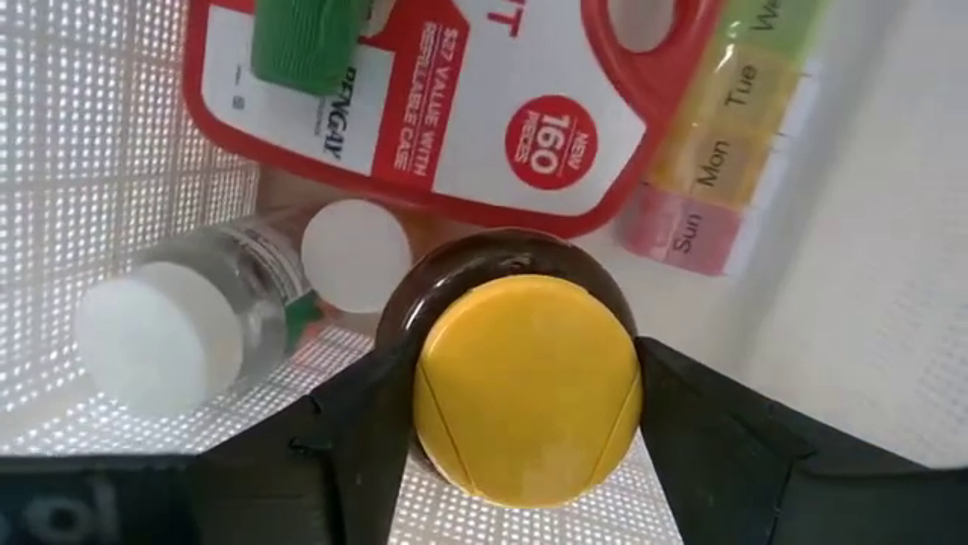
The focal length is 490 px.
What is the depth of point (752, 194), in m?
0.214
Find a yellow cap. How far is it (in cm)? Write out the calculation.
Pixel: (530, 380)
Opposite edges: (528, 276), (528, 506)
Span in the image = 506 - 276 = 230 px
True span ~ 4.5 cm
Distance = focal length * true span / span in the image = 490 * 4.5 / 230 = 9.6 cm
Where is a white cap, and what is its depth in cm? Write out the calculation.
Pixel: (156, 323)
Opposite edges: (92, 377), (227, 300)
Span in the image = sqrt((227 - 92)**2 + (377 - 300)**2) = 155 px
True span ~ 4.7 cm
Distance = focal length * true span / span in the image = 490 * 4.7 / 155 = 14.9 cm
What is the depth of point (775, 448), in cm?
6.2
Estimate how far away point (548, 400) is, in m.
0.093
